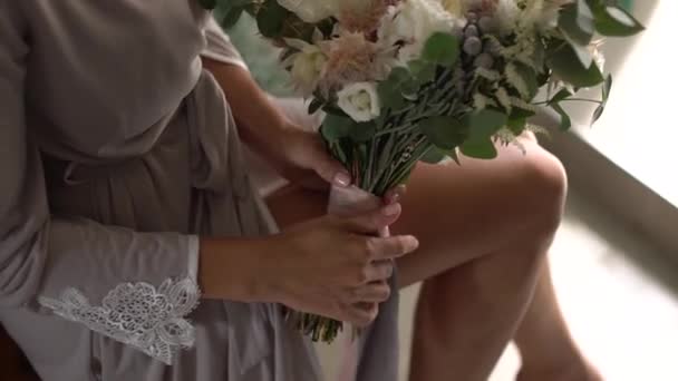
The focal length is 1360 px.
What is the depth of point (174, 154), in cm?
139.4
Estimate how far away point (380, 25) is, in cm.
117.9
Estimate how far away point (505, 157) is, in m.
1.527
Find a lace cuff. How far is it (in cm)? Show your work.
Pixel: (137, 315)
Opposite edges: (40, 304), (190, 323)
Apparent size = sqrt((190 - 40)^2 + (323 - 304)^2) = 151 px
Actual size ≈ 14.5 cm
Distance = focal length * actual size / apparent size = 1360 * 14.5 / 151 = 130.6 cm
